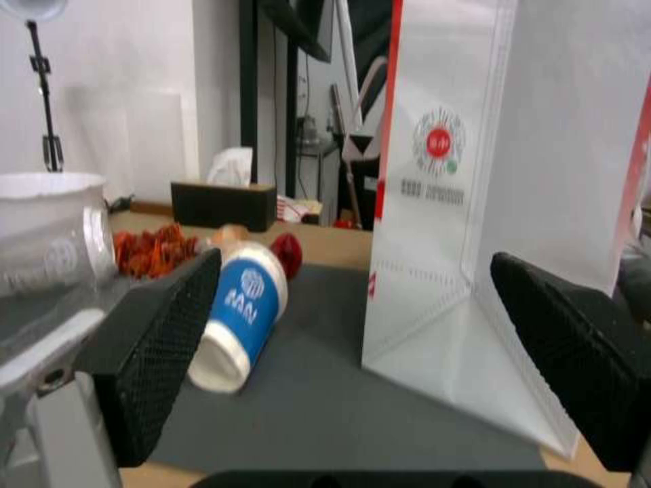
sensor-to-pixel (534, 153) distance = 25.4 centimetres
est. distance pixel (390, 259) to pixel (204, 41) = 73.9 centimetres
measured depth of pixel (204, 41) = 82.0 centimetres
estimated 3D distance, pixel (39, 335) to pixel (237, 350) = 25.4 centimetres
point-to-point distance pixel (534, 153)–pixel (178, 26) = 81.9 centimetres
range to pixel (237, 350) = 30.4 centimetres
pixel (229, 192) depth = 74.2 centimetres
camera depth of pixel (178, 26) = 78.5 centimetres
